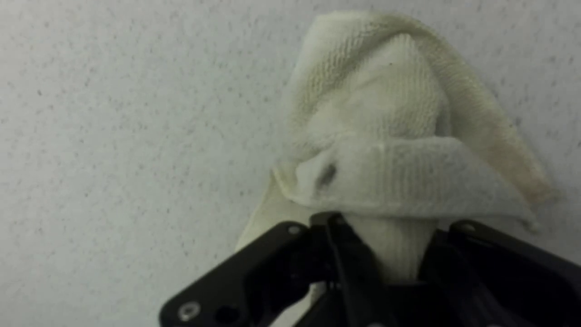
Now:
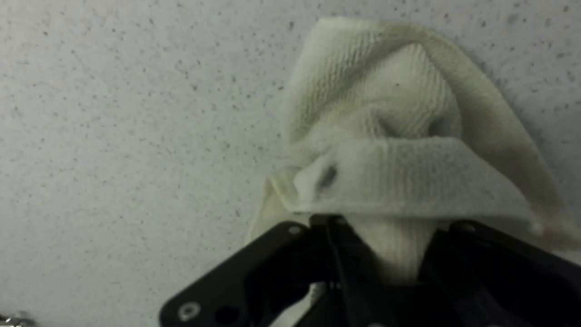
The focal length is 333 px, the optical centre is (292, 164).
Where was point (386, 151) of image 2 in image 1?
moved
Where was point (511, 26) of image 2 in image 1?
hidden
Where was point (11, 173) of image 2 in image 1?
[13, 267]
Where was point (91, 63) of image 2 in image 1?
[114, 220]
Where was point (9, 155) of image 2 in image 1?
[18, 255]
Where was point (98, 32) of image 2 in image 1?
[126, 206]
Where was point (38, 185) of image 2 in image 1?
[33, 281]
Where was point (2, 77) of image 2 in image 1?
[39, 209]
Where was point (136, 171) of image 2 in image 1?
[121, 292]
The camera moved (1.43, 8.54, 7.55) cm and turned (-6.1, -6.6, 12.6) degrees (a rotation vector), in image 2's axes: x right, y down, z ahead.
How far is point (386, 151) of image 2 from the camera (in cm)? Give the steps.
Same point in image 1: it moved, so can't triangulate
Estimated depth ~ 12.0 cm
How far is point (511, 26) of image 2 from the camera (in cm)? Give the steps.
Same point in image 1: hidden, so can't triangulate
Estimated depth ~ 13.1 cm
